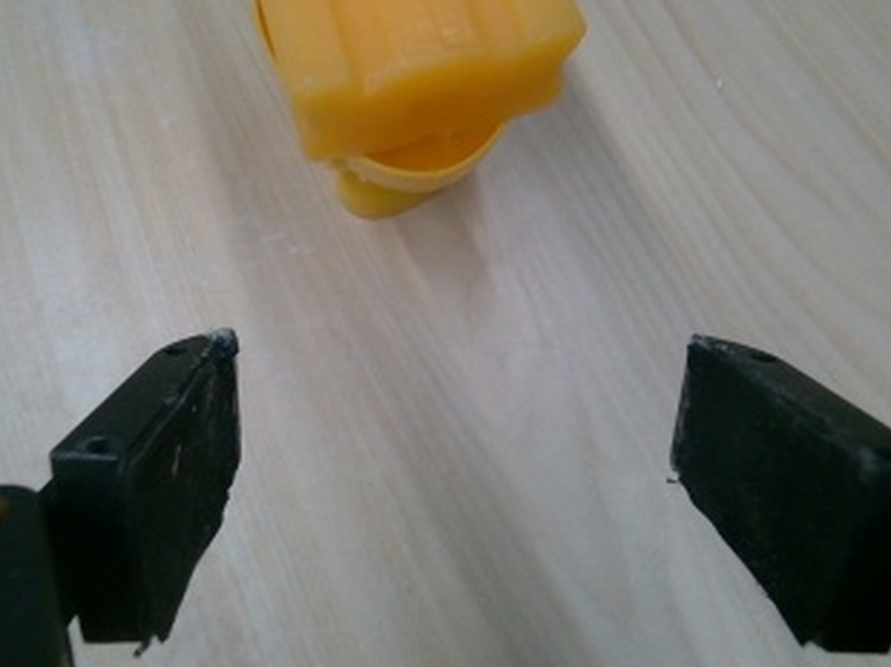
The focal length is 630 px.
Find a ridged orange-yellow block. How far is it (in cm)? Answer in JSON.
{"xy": [415, 56], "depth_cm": 14.2}
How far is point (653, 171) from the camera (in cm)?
22.8
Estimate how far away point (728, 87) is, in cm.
23.9
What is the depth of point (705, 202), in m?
0.22
